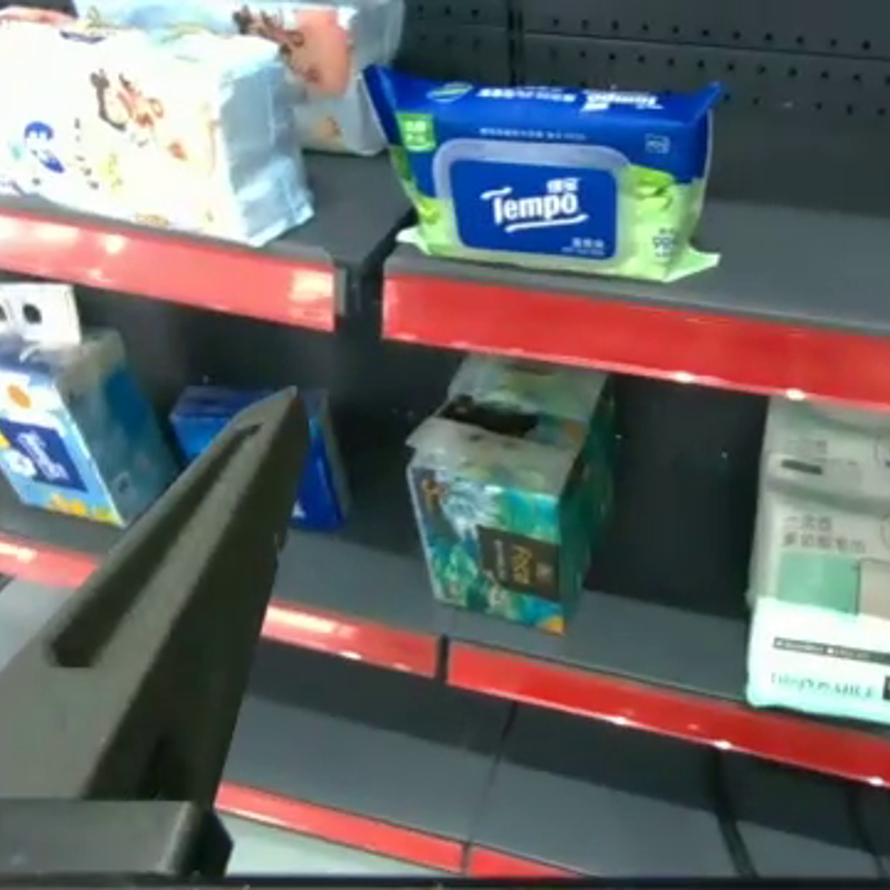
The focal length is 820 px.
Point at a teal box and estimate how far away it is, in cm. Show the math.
Location: (53, 396)
Edge pixels: (25, 342), (106, 523)
Span in the image = √((106 - 25)² + (523 - 342)²) = 198 px
Physical span ≈ 18.5 cm
Depth = focal length · physical span / span in the image = 820 · 18.5 / 198 = 76.6 cm
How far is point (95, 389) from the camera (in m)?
0.74
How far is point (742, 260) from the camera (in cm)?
49.4
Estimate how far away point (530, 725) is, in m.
1.03
